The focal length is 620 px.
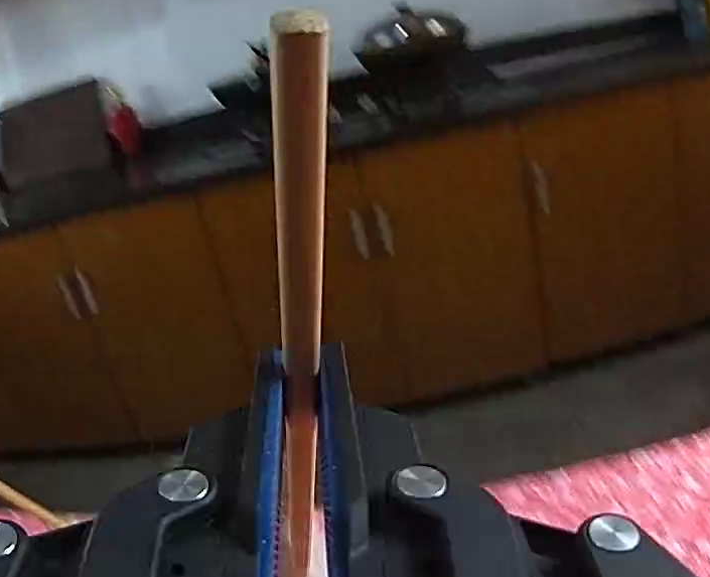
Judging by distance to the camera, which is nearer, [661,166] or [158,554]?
[158,554]

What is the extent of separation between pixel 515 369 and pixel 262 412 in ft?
5.235

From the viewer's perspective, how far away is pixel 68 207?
1438 mm

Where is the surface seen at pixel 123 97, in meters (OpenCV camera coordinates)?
(-0.759, -0.619, 1.876)

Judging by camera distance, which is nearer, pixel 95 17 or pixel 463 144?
pixel 463 144

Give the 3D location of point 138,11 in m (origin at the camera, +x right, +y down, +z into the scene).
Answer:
(-0.695, -0.885, 1.779)

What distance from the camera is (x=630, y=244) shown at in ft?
4.858

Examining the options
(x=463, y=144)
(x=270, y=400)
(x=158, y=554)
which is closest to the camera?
(x=158, y=554)

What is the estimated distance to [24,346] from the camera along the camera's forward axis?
5.192 ft

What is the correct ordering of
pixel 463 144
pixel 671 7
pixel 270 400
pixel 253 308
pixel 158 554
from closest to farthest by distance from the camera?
pixel 158 554
pixel 270 400
pixel 463 144
pixel 253 308
pixel 671 7

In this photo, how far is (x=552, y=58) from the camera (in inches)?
71.45

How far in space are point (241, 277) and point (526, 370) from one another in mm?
785

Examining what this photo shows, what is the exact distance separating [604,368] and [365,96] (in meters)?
0.993

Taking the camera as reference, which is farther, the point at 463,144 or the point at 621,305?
the point at 621,305

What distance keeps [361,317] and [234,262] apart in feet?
1.115

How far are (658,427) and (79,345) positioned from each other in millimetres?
1497

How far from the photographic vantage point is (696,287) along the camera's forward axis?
1533 mm

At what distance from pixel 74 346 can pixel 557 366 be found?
1334 millimetres

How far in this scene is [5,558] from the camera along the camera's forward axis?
0.210ft

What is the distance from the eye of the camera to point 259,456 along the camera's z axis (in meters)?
0.089

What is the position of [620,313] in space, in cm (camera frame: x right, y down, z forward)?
(71.0, 8.2, 156.0)

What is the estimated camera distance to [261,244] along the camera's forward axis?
1.466 m

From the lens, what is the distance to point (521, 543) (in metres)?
0.073
